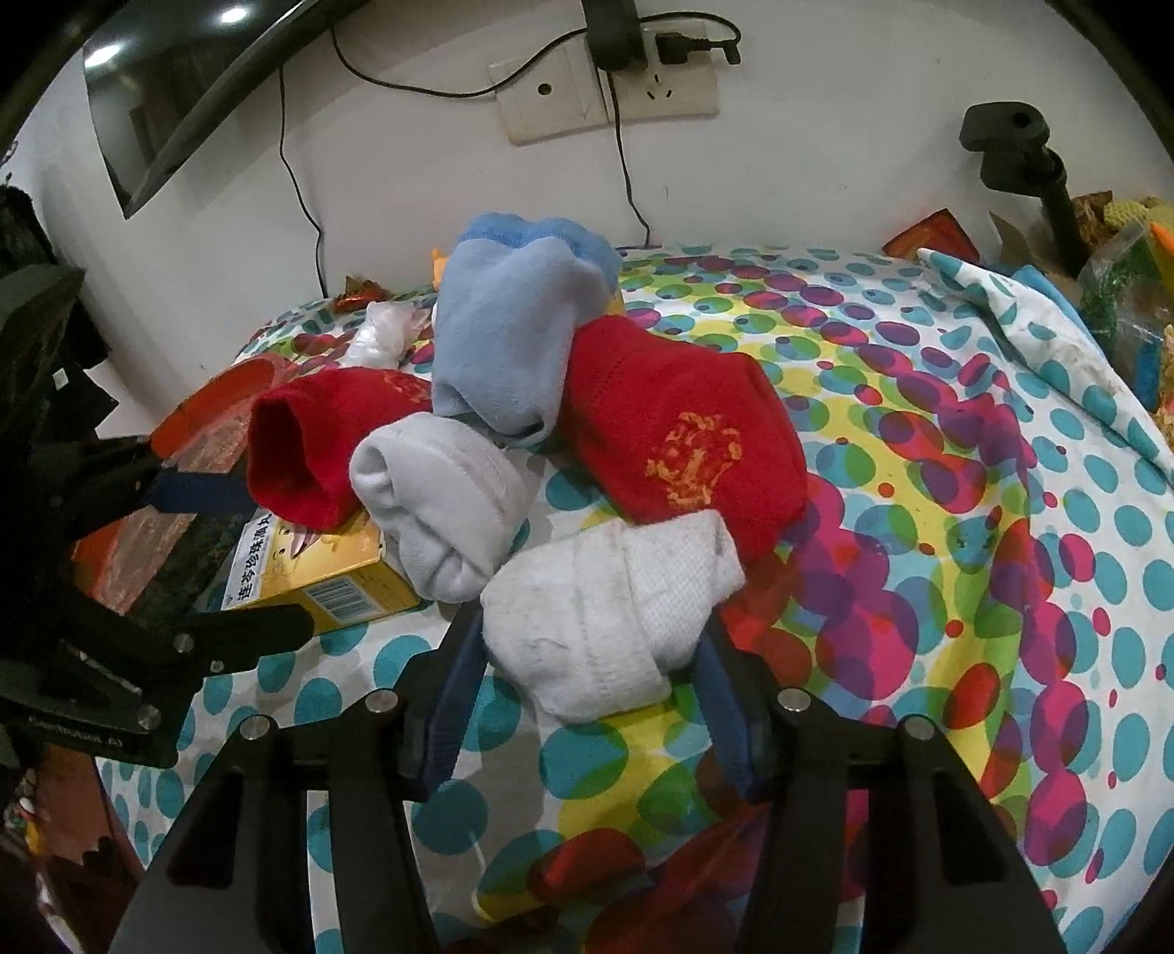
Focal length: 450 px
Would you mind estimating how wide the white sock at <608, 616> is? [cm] Somewhere near 6.7 cm.
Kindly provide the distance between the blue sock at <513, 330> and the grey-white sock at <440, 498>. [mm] Best guess: 60 mm.
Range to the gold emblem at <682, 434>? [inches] That's 5.2 in.
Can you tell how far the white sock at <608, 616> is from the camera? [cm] About 10.1 cm from the camera.
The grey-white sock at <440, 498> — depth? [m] It's roughly 0.119 m from the lens.
